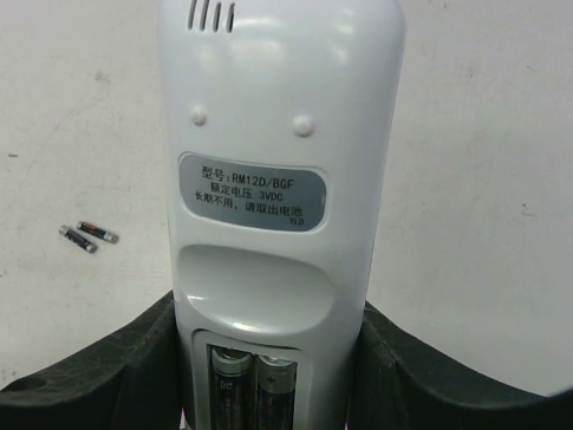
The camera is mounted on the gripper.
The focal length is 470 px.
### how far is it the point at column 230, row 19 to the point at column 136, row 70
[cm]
47.5

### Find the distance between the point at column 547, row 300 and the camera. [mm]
396

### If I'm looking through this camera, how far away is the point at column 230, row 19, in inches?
2.9

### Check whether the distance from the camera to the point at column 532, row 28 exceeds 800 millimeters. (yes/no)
no

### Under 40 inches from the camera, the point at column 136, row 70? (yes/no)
yes

